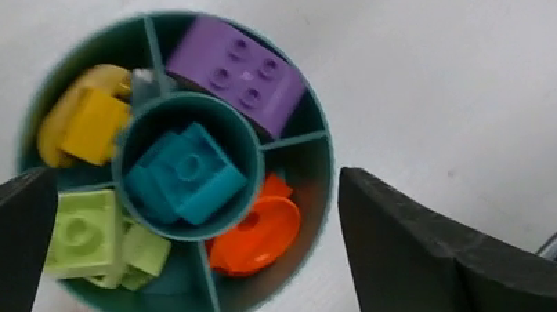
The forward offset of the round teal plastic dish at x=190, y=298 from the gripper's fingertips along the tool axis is 0.9 inches.
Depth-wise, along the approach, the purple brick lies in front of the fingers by 3.7 inches.
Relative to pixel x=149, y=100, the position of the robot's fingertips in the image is lower.
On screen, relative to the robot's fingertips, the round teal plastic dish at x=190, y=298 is lower.
